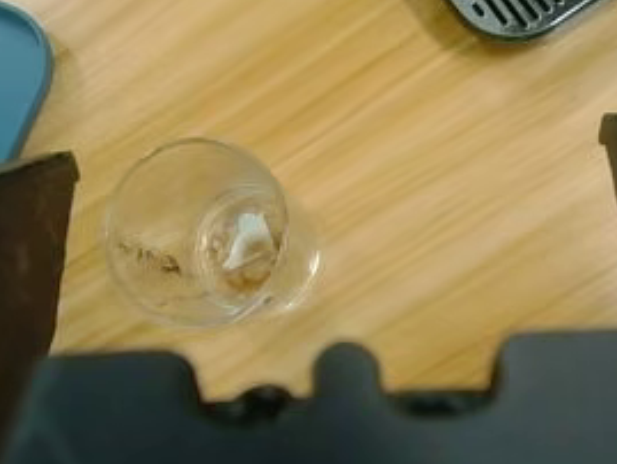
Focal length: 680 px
1. From where this photo was taken, how far away is the coffee at pixel <216, 263>? (Unit: millimeters) Use a full sentence.
The distance from the camera to the coffee at pixel <216, 263> is 337 millimeters.
2. Which of the two, pixel <462, 17> or pixel <37, 42>, is further from the camera? Use a full sentence.
As for pixel <462, 17> and pixel <37, 42>, the farther away is pixel <37, 42>.
3. Along the viewing direction, how far away is pixel <416, 184>? (Unit: millimeters) Use a full sentence.
Pixel <416, 184> lies at roughly 323 millimeters from the camera.
